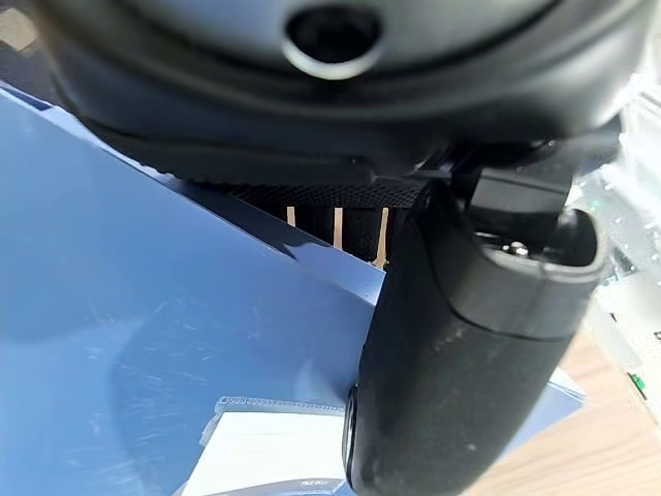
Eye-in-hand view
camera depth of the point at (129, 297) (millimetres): 97
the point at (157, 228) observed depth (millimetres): 87
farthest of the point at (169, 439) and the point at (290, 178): point at (169, 439)
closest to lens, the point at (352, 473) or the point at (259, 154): point at (259, 154)
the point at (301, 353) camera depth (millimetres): 104
